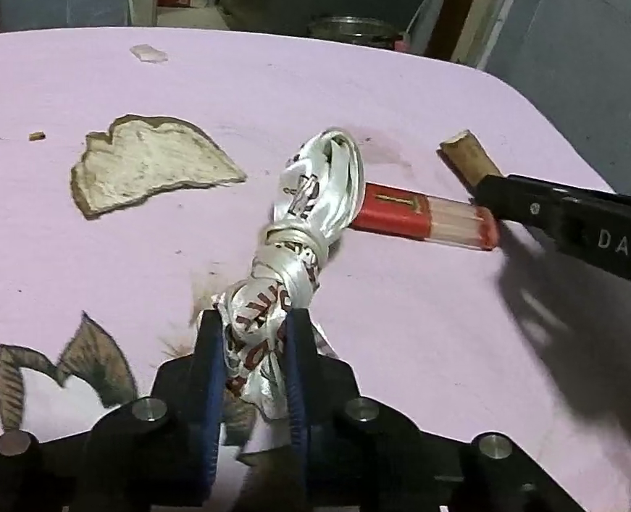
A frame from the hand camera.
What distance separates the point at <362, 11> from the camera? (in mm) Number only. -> 1104
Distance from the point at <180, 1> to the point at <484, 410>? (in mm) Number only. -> 1616
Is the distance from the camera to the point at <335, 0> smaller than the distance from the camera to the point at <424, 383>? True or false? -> false
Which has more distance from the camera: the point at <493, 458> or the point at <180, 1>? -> point at <180, 1>
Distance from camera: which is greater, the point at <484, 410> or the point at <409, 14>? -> point at <409, 14>
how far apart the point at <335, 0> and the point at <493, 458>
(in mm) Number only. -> 1215
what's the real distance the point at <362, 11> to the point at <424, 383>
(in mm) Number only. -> 1205
